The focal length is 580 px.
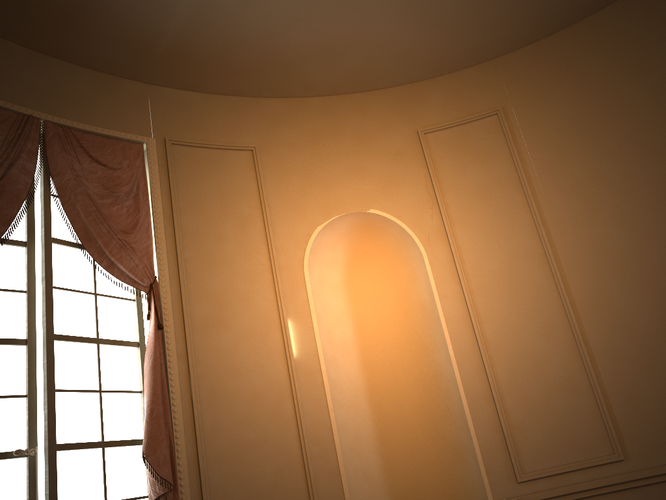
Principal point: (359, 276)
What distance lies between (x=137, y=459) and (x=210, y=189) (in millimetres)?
1910

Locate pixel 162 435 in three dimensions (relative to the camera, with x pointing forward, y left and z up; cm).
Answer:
(329, 112, -90)

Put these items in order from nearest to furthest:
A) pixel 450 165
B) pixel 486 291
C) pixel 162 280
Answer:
pixel 162 280, pixel 486 291, pixel 450 165

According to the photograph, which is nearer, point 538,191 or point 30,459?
point 30,459

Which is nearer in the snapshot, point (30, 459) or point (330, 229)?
point (30, 459)

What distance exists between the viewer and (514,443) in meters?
3.92

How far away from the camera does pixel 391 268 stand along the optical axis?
187 inches

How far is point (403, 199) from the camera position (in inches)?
181

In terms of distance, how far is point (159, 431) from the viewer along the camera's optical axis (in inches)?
130

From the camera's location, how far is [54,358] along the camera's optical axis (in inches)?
128

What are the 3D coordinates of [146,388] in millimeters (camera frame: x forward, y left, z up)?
(3398, 1255, -661)

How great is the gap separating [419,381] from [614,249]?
5.65 ft

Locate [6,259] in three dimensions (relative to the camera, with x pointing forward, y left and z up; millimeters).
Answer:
(3401, 2080, 101)

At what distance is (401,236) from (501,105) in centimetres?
138

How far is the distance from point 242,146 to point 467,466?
2900 millimetres

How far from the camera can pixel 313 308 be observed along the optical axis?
13.6ft

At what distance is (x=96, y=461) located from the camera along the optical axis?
325 cm

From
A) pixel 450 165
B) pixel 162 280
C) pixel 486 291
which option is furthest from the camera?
pixel 450 165

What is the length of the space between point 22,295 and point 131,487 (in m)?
1.29

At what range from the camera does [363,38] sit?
14.3 ft

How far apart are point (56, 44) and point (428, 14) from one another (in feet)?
8.51

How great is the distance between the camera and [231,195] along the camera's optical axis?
14.0ft

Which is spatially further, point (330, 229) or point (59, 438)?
point (330, 229)
